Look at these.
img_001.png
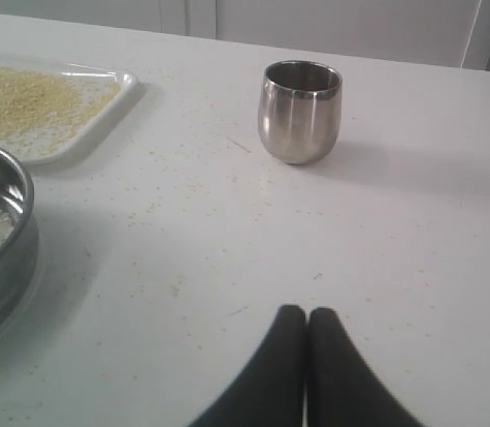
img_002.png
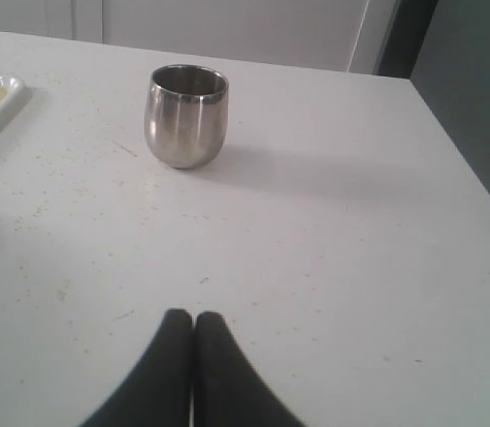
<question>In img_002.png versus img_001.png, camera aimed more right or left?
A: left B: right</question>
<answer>B</answer>
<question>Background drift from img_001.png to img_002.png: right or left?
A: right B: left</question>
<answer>B</answer>
